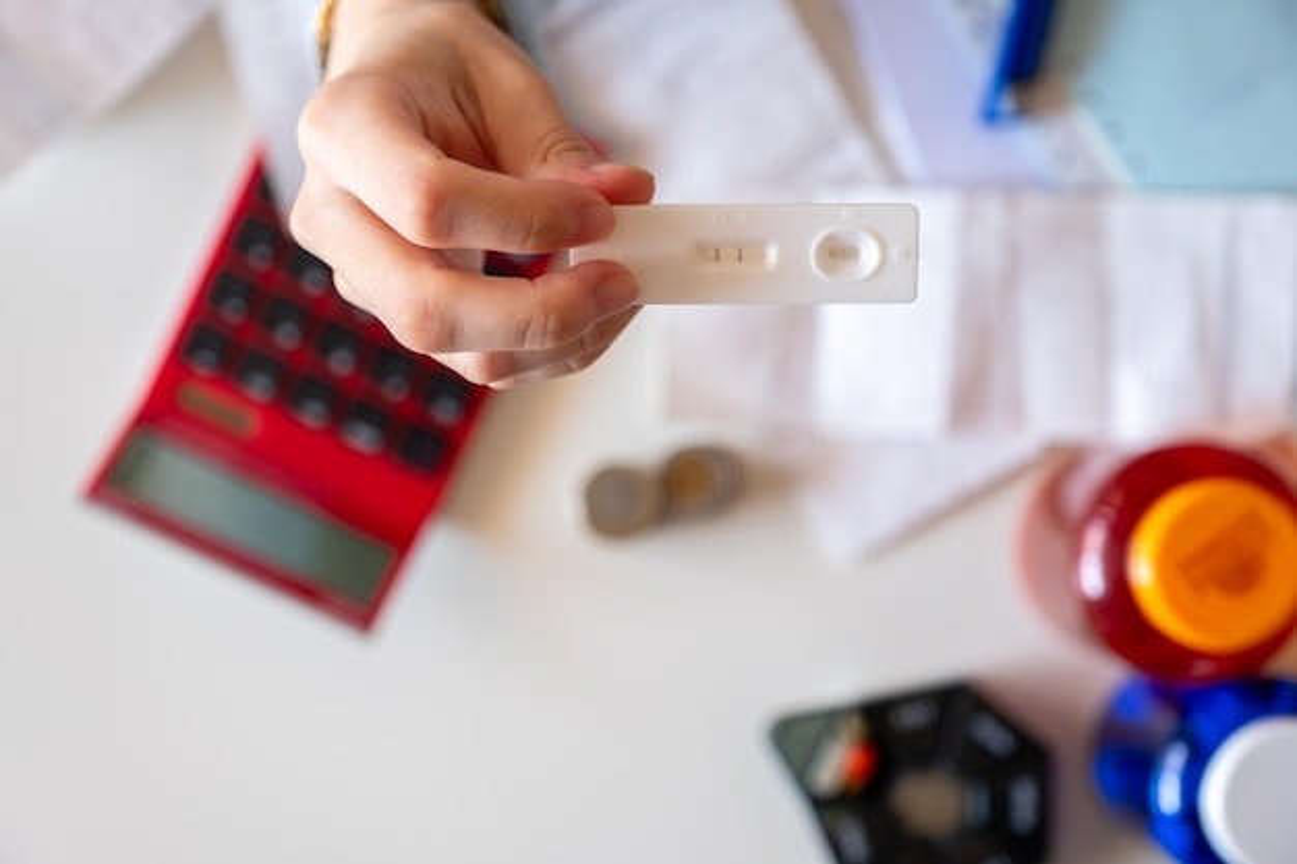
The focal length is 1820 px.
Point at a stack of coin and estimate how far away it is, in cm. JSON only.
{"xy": [664, 492], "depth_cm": 53.0}
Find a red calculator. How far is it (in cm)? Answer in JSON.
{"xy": [289, 425], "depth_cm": 53.6}
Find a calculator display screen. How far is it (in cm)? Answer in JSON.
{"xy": [249, 519], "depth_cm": 53.4}
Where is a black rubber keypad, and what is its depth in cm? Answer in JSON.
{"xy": [320, 351], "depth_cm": 53.5}
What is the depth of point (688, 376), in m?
0.541
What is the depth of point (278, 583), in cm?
53.2
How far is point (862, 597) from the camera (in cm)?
53.7
